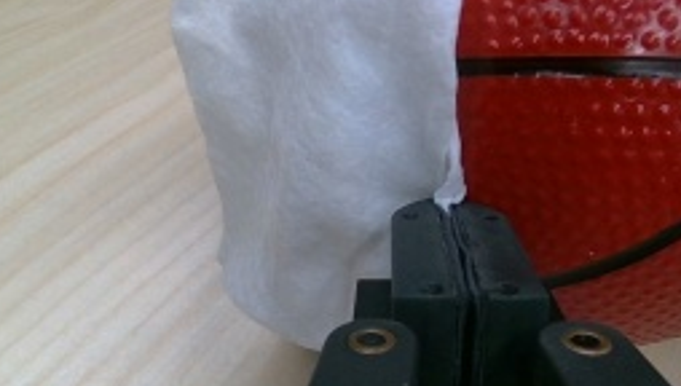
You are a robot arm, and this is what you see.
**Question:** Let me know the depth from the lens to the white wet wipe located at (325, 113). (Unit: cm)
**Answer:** 9.6cm.

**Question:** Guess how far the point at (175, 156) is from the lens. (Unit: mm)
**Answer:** 198mm.

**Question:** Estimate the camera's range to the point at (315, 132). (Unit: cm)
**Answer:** 9.7cm.

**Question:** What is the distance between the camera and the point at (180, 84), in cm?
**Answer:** 22.0cm.

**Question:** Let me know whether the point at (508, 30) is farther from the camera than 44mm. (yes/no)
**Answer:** Yes.

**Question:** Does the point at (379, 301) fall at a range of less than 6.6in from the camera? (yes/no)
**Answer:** Yes.

